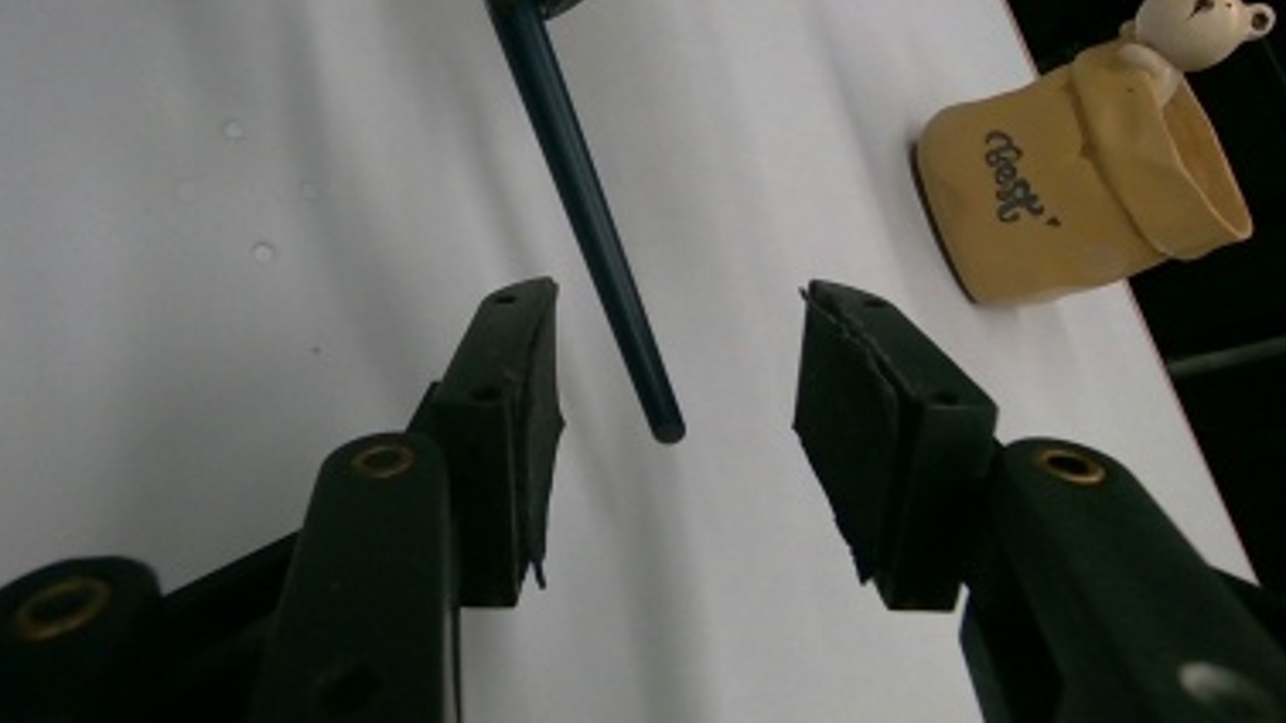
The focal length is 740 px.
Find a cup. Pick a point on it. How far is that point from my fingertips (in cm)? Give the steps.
Where the fingertips would meet: pixel (670, 338), depth ≈ 11.0 cm
Cup: pixel (1079, 189), depth ≈ 23.2 cm
Forward = object depth - fingertip depth = 23.2 - 11.0 = 12.2 cm
Right of the fingertips ≈ 14.0 cm
Down from the fingertips ≈ -4.3 cm
Distance = sqrt(forward^2 + right^2 + down^2) = sqrt(12.2^2 + 14.0^2 + (-4.3)^2) = 19.1 cm
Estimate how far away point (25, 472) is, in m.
0.090
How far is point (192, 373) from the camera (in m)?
0.105
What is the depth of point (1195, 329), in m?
1.458
